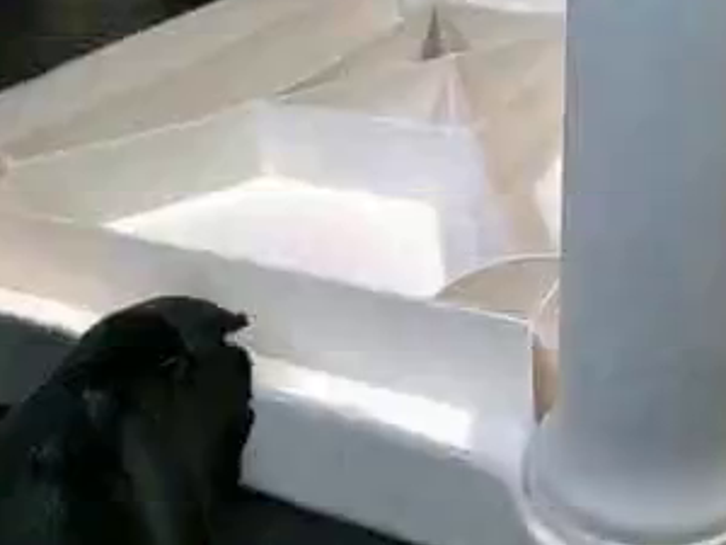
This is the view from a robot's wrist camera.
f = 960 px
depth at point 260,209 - 16.4 inches
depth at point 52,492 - 2.9 inches
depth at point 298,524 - 10.0 inches
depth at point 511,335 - 8.8 inches
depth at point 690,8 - 5.4 inches
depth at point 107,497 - 3.1 inches
